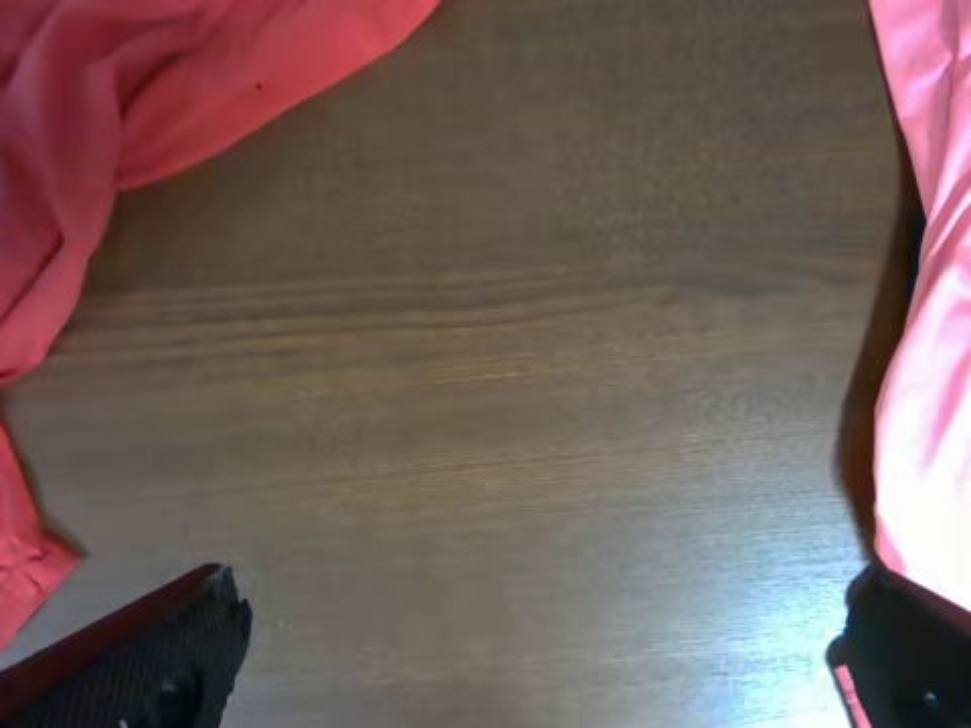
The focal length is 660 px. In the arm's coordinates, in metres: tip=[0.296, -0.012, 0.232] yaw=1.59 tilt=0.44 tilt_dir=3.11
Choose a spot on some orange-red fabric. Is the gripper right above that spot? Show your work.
Orange-red fabric: at (75, 98)
Going straight down, the gripper lands at: (535, 435)
Error right in the picture ≈ -0.238 m
Error up in the picture ≈ 0.174 m
Picture right, in the arm's axes = (cos(yaw), sin(yaw)) = (cos(1.59), sin(1.59)) = (-0.019, 1.000)
Picture up, in the arm's axes = (-sin(yaw), cos(yaw)) = (-1.000, -0.019)
Move = error right × picture right + error up × picture up = -0.238 × (-0.019, 1.000) + 0.174 × (-1.000, -0.019) = (-0.169, -0.241) m
New position = tip + move = (0.296, -0.012) + (-0.169, -0.241) = (0.127, -0.253) m
Distance to move = √((-0.169)² + (-0.241)²) = 0.294 m
Lined up (within 0.02 m)? 0.294 ≥ 0.02, so no
